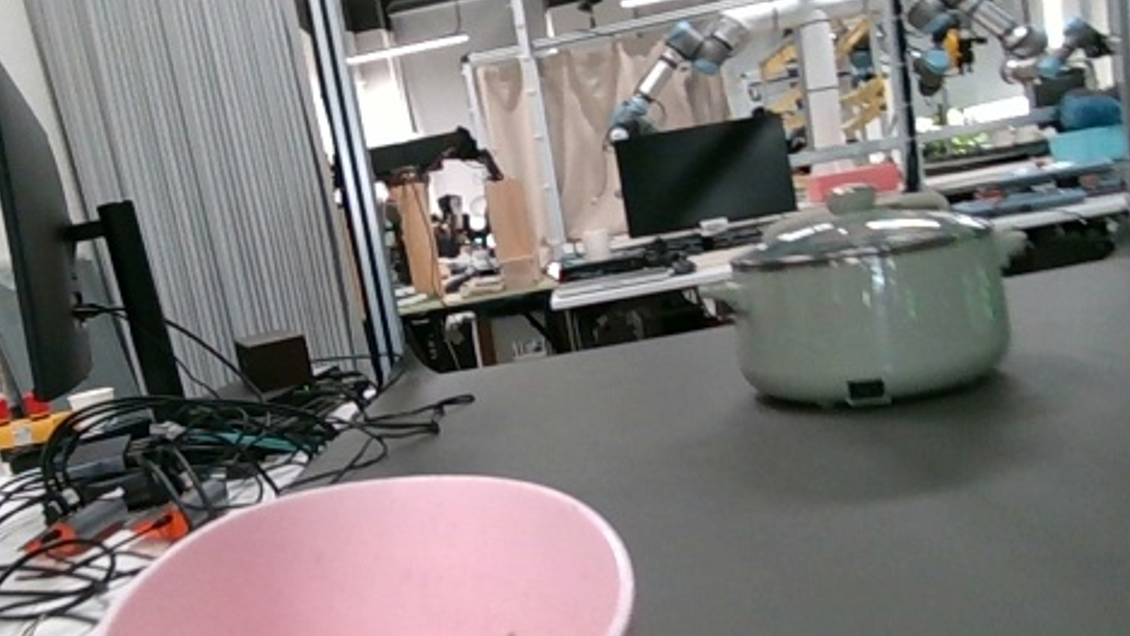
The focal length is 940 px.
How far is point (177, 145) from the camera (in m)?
2.640
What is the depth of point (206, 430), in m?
1.053
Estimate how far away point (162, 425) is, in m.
1.047
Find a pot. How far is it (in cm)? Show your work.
Location: (866, 304)
Endpoints: (733, 279), (1007, 318)
Span in pixels = √((1007 − 733)² + (318 − 279)²) = 277 px
Real span ≈ 24.0 cm
Distance from the camera = focal length × real span / span in pixels = 940 × 24.0 / 277 = 81.4 cm
